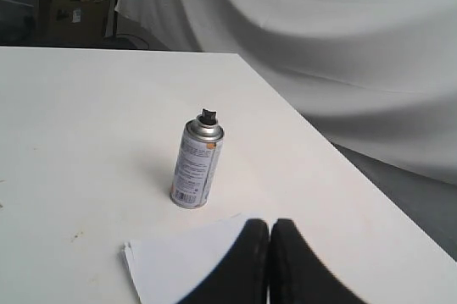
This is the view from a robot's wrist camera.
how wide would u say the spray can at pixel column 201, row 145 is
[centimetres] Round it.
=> 5 centimetres
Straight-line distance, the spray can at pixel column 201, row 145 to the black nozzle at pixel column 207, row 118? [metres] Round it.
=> 0.04 metres
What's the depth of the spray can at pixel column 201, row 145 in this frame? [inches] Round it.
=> 22 inches
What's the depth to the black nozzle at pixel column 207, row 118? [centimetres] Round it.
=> 58 centimetres
